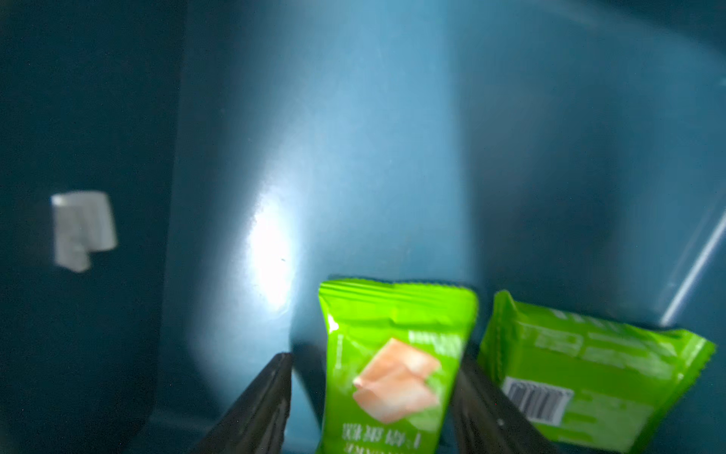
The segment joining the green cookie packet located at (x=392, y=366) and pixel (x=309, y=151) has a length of 7.2cm.
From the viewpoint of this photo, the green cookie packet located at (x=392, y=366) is 8.4cm away.
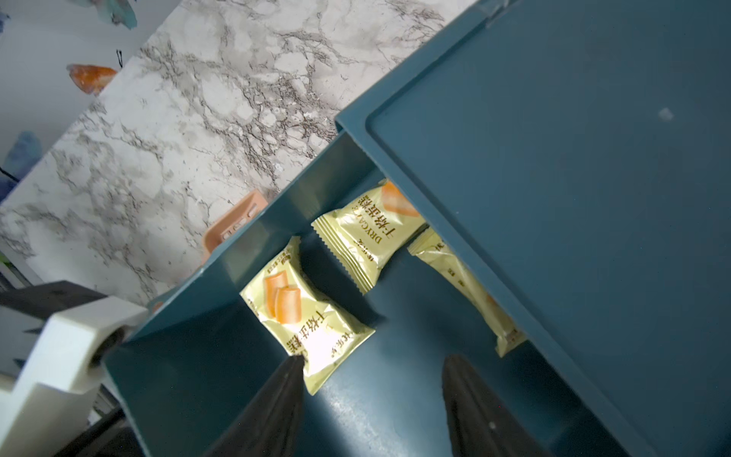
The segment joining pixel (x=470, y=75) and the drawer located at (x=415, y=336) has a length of 13.5cm.
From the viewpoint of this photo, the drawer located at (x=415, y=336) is 15.8cm away.
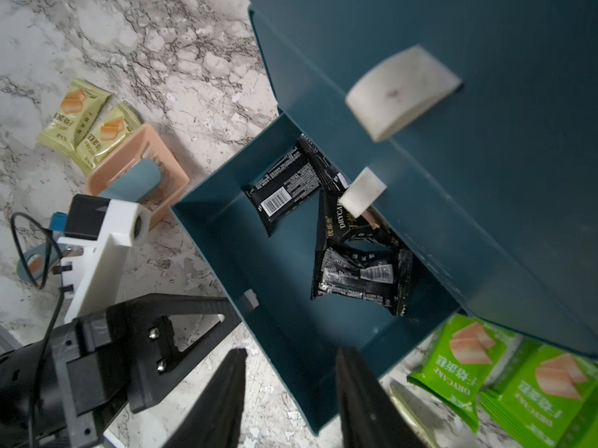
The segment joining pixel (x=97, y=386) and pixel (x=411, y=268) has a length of 22.4cm.
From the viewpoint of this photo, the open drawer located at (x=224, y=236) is 25.2cm away.
